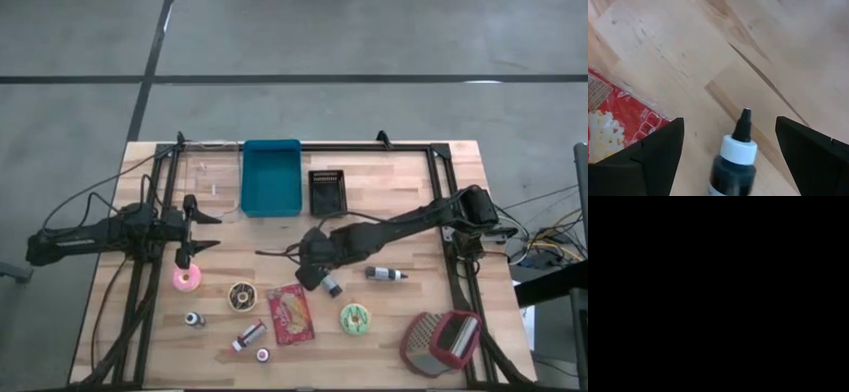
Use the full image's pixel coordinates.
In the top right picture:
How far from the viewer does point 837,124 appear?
0.14m

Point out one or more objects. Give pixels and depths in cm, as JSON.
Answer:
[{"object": "small dark bottle", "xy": [733, 164], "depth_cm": 12.8}]

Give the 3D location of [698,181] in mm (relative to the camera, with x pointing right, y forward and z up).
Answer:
(-19, 164, -77)

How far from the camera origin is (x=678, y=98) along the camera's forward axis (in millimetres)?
166

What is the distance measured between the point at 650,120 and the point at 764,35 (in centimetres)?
12.5

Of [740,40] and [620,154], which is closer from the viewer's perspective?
[620,154]

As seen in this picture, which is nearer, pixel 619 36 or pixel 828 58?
pixel 828 58

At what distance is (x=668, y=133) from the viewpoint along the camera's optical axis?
8.1 cm

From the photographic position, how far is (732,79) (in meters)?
0.16

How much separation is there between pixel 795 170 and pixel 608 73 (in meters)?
0.18

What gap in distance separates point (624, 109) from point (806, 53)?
6.52 inches

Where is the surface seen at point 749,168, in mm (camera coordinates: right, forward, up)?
(22, 129, -52)

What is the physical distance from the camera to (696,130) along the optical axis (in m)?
0.16

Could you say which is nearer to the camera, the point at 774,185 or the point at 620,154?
the point at 620,154

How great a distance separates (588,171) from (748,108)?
13.1cm

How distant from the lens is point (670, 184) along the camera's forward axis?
3.28 inches

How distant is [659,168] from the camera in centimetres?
6.9

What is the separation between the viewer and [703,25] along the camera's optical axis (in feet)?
0.53
